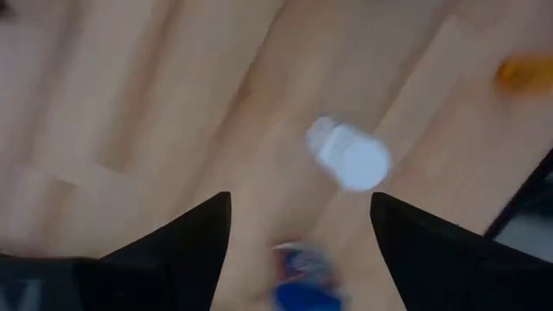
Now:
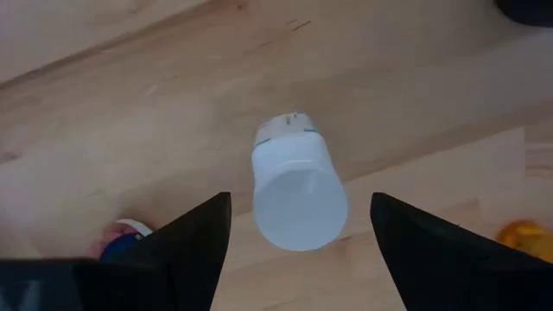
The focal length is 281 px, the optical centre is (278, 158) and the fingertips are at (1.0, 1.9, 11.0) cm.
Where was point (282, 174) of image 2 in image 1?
[344, 152]
